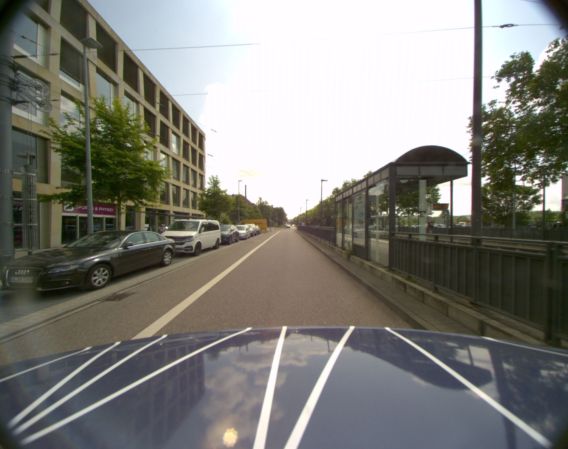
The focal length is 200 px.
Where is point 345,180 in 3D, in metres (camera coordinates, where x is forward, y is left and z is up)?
(71.27, -21.43, 16.43)

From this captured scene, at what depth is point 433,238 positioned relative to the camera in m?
18.1

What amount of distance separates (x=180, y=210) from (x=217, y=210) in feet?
26.4

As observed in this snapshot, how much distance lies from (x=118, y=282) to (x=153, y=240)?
179 centimetres

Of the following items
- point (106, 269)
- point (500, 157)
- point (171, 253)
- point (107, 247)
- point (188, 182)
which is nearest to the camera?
point (106, 269)

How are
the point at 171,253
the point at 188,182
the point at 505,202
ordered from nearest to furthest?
the point at 171,253, the point at 188,182, the point at 505,202

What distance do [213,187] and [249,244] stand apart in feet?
38.0

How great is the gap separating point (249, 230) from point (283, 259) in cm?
1406

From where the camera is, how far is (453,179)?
467 cm

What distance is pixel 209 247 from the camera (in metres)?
12.0

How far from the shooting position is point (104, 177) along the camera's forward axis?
33.0 feet

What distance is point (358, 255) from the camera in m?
7.07

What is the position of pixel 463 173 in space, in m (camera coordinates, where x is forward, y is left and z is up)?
(4.62, -4.14, 1.23)

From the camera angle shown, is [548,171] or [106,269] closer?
[106,269]

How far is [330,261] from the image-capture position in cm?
828

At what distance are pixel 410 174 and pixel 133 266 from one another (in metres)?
8.05

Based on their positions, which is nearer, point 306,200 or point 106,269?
point 106,269

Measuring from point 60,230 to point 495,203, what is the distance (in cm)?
6025

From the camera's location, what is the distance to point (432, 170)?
4638 millimetres

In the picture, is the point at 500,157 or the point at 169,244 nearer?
the point at 169,244

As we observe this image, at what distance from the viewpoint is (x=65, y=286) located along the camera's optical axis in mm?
4373

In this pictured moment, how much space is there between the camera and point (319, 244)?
14.2m

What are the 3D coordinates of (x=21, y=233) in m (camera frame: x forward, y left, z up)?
(7.17, 9.48, -0.23)
